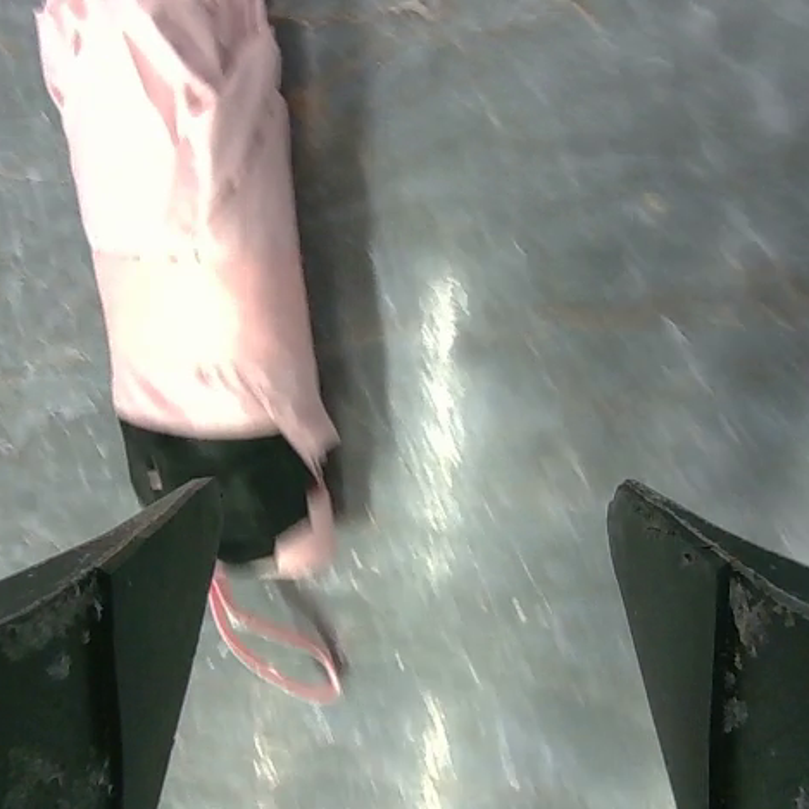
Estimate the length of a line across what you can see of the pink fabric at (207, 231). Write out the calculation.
Actual size ~ 6.2 cm
Endpoints: (93, 249), (294, 218)
Apparent size = sqrt((294 - 93)**2 + (249 - 218)**2) = 203 px
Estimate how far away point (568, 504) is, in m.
0.209
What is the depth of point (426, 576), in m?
0.238
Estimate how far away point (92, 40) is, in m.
0.175
